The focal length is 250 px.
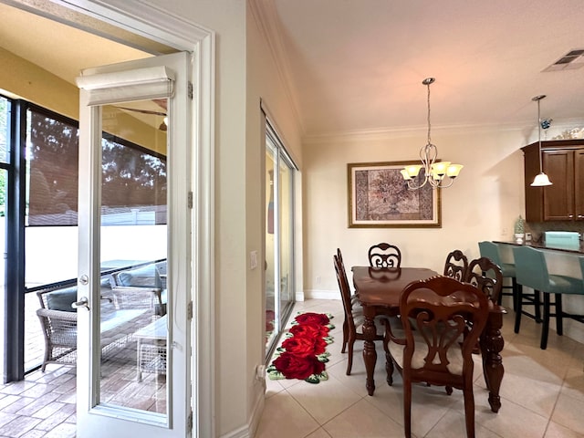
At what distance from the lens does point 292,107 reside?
10.3 ft

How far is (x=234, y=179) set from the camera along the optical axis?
1.41 meters

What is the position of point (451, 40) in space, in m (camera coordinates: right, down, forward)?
(1.33, -1.49, 2.05)

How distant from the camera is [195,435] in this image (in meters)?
1.32

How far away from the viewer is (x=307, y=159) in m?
4.39

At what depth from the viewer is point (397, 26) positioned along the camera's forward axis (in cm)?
191

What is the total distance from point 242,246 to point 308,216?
3009 mm

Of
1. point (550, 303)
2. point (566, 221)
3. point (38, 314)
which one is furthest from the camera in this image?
point (566, 221)

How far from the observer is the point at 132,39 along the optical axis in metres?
1.36

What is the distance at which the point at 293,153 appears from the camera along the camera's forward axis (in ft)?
11.3

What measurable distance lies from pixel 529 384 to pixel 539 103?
132 inches

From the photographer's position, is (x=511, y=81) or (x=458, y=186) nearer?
(x=511, y=81)

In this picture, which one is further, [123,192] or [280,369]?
[280,369]

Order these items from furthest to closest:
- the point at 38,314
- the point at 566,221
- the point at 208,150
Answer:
the point at 566,221 → the point at 38,314 → the point at 208,150

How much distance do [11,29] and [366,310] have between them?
10.5ft

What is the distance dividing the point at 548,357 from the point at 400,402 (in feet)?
5.89

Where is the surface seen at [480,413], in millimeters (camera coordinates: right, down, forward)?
(1303, 1347, 1696)

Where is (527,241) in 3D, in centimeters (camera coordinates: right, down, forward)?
(347, 33, 360)

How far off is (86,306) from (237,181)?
115 cm

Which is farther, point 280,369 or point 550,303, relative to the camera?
point 550,303

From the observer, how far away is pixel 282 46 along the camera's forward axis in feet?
6.97

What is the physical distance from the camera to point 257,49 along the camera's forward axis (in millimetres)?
1709

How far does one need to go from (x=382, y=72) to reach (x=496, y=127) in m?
2.66
